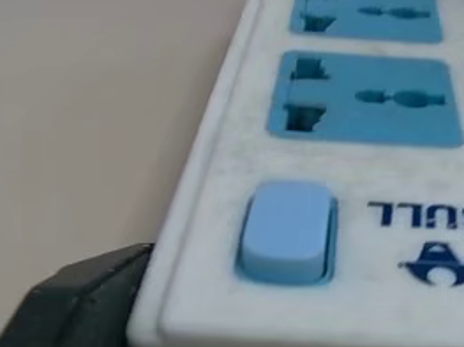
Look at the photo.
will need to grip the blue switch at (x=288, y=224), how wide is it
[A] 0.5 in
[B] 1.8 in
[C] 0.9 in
A
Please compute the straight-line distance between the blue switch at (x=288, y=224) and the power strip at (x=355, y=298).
0.6 in
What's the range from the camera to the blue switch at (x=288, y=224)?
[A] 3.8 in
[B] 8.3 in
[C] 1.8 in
A
